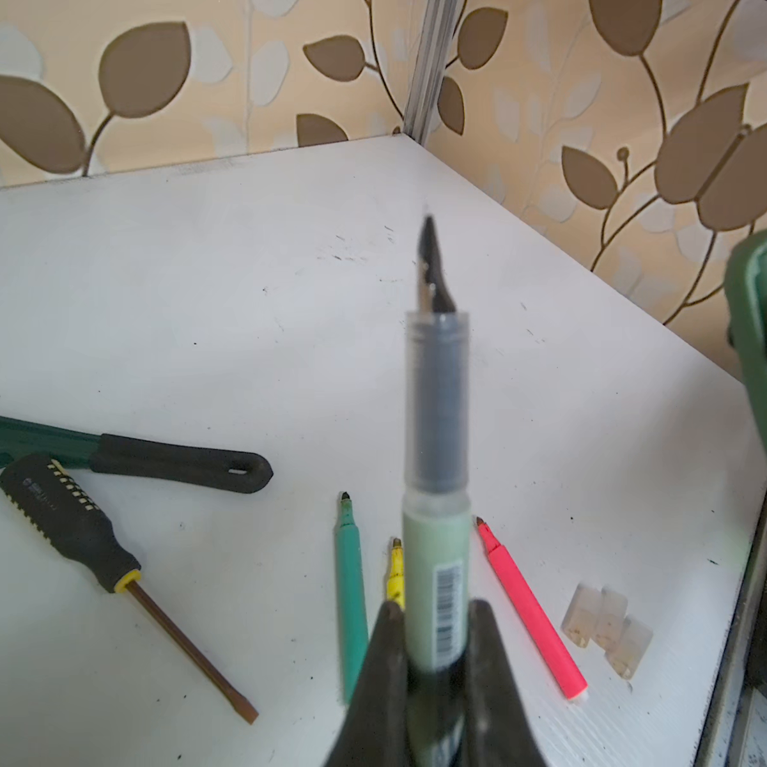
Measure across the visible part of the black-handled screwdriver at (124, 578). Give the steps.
Actual size ≈ 18.6 cm
Opposite edges: (15, 461), (255, 718)
Apparent size = √((255 - 15)² + (718 - 461)²) = 352 px
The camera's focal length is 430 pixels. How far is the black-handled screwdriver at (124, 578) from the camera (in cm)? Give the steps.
Depth = focal length · actual size / apparent size = 430 · 18.6 / 352 = 22.7 cm
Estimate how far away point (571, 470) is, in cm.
38.4
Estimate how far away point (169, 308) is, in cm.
37.2
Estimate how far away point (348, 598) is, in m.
0.26
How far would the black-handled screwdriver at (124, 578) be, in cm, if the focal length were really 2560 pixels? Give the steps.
Depth = focal length · actual size / apparent size = 2560 · 18.6 / 352 = 135.3 cm
